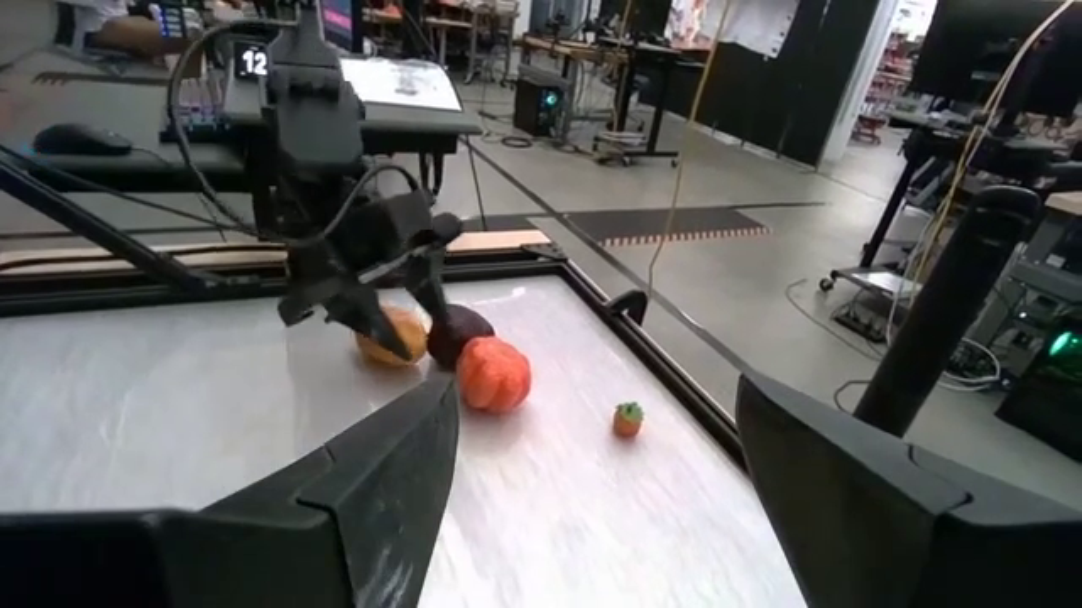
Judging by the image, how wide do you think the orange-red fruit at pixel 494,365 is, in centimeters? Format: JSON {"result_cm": 7.4}
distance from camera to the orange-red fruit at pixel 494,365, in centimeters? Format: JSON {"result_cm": 55.7}
